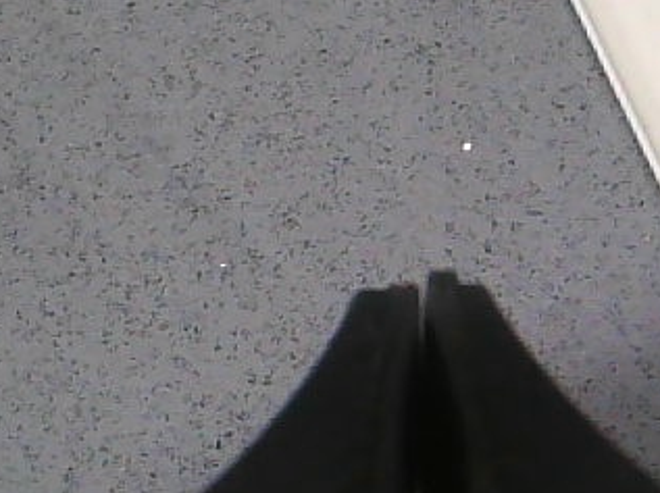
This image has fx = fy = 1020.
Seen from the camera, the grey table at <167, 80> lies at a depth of 48.8 cm.
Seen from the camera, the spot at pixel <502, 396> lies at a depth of 9.3 cm.
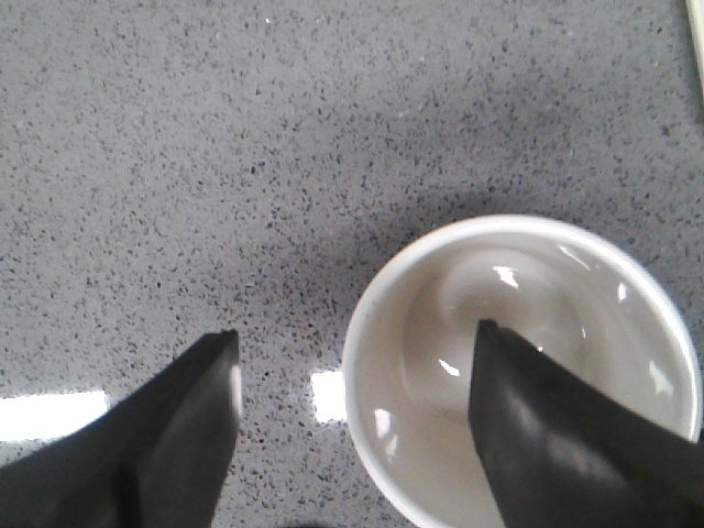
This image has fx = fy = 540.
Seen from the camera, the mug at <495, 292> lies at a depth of 23.1 cm.
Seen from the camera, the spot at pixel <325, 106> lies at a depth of 25.7 cm.
